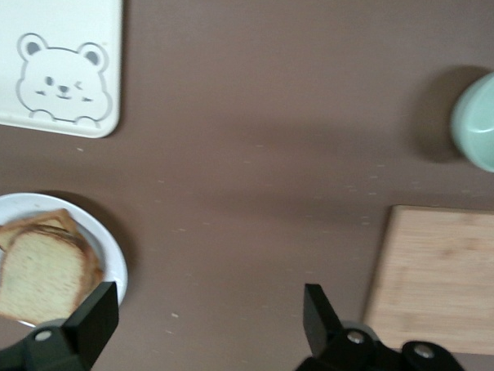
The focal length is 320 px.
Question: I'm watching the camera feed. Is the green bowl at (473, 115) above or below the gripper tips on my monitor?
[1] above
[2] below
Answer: [1]

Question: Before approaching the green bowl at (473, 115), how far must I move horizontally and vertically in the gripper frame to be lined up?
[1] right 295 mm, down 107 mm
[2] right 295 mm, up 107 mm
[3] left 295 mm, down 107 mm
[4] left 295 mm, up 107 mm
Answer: [2]

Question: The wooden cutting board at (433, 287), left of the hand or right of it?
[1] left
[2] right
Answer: [2]

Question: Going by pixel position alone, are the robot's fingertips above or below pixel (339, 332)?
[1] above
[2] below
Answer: [1]

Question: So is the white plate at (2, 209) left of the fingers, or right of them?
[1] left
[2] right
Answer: [1]

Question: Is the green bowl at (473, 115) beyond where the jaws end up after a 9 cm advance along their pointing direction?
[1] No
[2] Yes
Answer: [2]

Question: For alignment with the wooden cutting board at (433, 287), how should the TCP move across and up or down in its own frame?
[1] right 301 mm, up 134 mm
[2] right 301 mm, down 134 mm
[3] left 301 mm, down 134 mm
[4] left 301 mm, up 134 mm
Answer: [2]

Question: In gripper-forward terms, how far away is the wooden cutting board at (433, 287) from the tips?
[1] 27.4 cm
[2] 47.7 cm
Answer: [1]

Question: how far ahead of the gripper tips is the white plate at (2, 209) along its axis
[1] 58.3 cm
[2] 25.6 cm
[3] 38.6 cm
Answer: [2]

